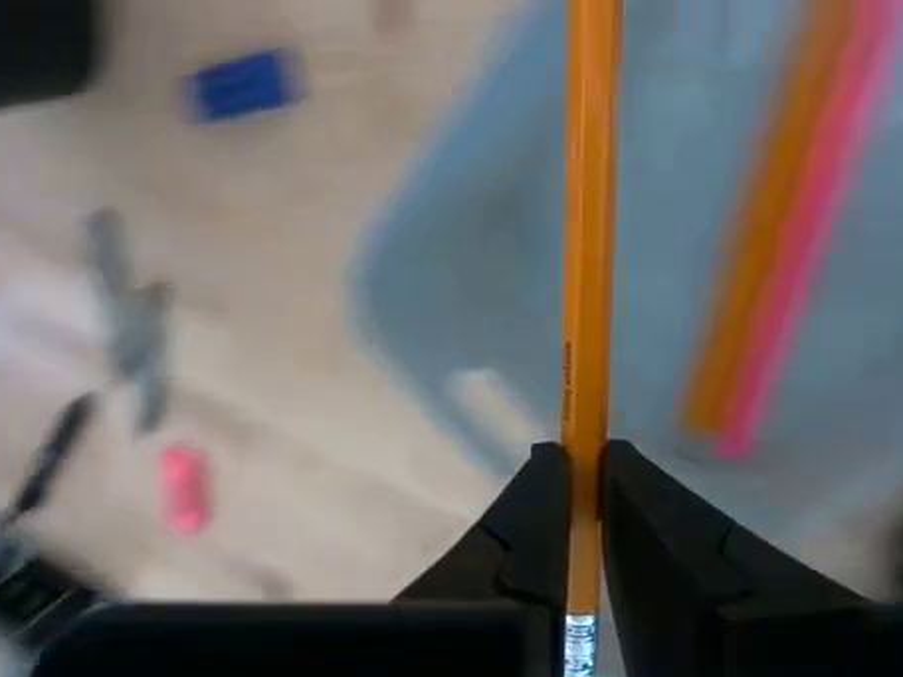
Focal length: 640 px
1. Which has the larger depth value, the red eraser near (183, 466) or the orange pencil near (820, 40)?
the red eraser
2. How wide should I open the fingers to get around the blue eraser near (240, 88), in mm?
20 millimetres
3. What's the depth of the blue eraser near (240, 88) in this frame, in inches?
9.6 inches
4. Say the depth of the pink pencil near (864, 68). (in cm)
17.5 centimetres
